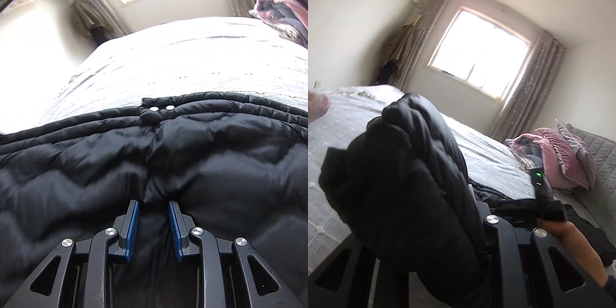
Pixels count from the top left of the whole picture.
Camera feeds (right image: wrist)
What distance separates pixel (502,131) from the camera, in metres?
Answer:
Roughly 2.612 metres
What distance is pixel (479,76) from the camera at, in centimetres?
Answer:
Roughly 251.9 centimetres
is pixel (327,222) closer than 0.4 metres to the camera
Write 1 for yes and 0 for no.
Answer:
1
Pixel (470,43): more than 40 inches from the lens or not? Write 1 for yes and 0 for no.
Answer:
1
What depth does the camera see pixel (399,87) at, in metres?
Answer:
Roughly 2.149 metres
